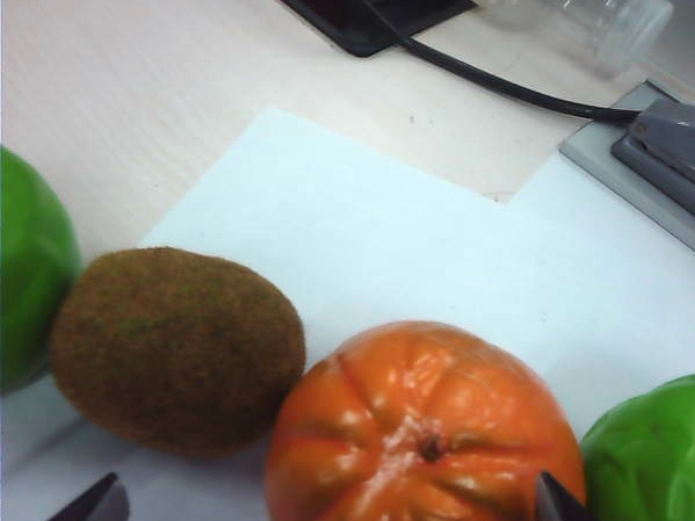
hand lined up w/ the kiwi to within 2 centimetres? Yes or no?

no

In the gripper's frame of reference, is the stapler at pixel (x=685, y=147) up or down from the jaws' axis, and how much? Use cm. Answer in a sentence.

Moving 0.3 centimetres up aligns it.

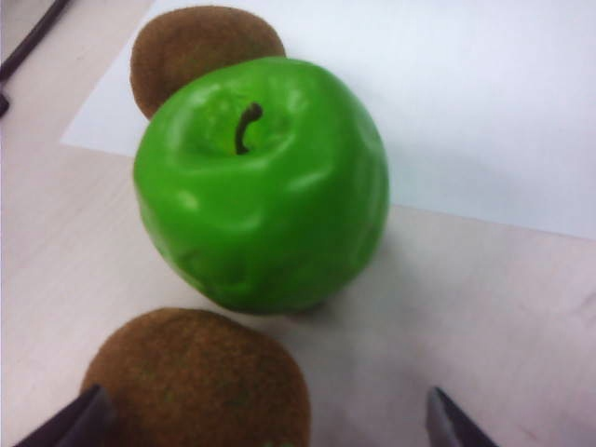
hand lined up w/ the kiwi at pixel (x=191, y=377) to within 4.2 centimetres? Yes or no?

yes

